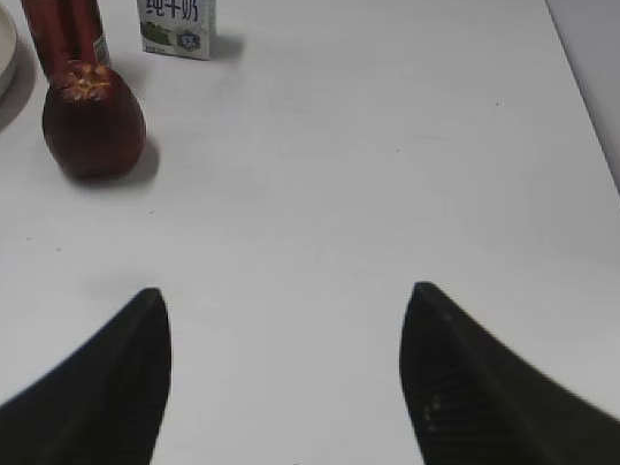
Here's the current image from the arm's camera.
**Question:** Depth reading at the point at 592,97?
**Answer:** about 542 mm

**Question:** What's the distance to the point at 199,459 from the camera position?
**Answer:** about 329 mm

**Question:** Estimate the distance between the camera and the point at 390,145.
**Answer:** about 491 mm

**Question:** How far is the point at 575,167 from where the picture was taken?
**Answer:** about 482 mm

